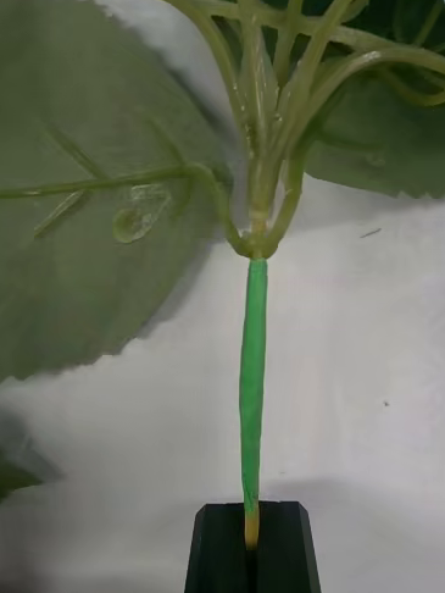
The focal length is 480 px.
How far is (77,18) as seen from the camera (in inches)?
4.07

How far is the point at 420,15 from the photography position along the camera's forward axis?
0.094 metres

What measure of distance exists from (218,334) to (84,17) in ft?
0.250

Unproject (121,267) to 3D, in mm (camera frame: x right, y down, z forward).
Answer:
(-23, -7, 111)

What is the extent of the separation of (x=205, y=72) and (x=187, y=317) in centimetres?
5.4

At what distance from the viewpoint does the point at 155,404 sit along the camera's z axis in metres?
0.116

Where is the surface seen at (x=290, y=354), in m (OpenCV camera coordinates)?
(0.016, 0.013, 0.110)

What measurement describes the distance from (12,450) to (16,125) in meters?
0.079

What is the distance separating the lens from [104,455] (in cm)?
12.0

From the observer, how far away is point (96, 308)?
0.372 feet

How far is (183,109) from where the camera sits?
0.103m

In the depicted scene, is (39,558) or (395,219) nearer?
(395,219)

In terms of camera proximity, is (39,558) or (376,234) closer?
(376,234)

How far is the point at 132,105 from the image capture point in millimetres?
105

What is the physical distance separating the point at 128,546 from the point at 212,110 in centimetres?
10.8

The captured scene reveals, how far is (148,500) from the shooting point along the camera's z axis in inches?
4.75

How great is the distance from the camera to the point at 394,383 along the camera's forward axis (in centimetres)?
10.8

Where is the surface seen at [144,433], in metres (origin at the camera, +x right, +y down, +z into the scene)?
(-0.019, 0.033, 0.118)

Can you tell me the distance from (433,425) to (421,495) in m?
0.018
